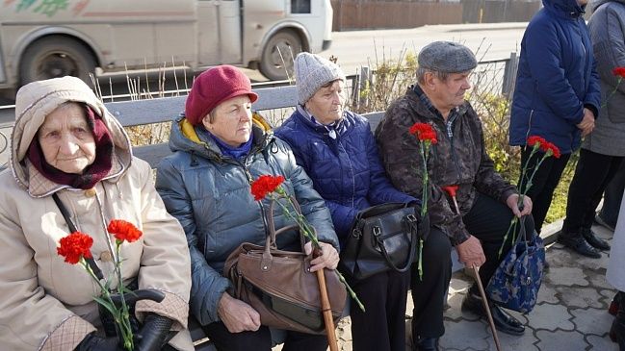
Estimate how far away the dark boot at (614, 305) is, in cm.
307.2
